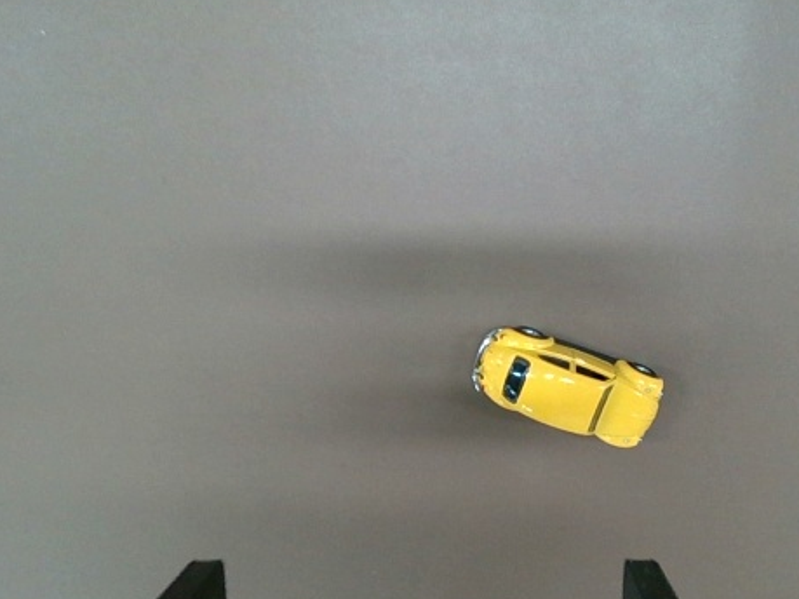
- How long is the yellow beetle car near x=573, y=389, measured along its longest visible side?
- 10.6 centimeters.
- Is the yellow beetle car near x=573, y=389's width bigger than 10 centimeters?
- No.
